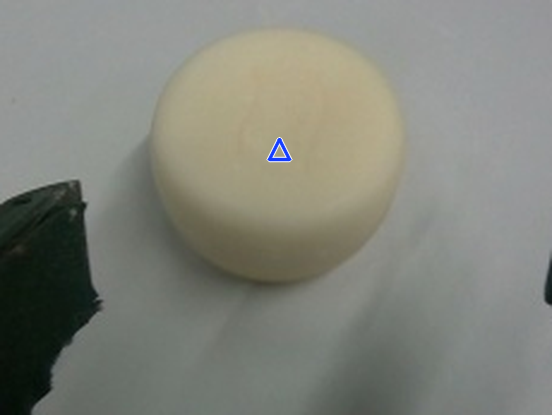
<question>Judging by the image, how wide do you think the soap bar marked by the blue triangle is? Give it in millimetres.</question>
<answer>Width-wise, the soap bar marked by the blue triangle comes in at 61 millimeters.</answer>
